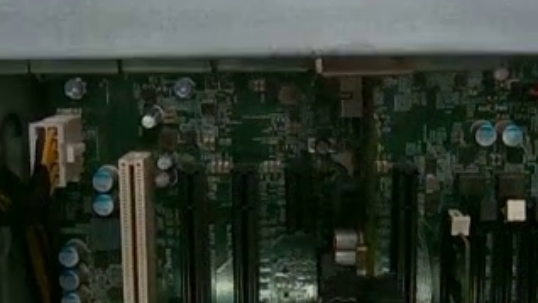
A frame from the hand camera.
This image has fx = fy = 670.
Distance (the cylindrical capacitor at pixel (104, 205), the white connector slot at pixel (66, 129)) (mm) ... 34
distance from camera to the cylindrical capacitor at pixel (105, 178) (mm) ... 251
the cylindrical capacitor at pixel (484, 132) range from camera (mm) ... 251
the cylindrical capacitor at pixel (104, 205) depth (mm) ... 251
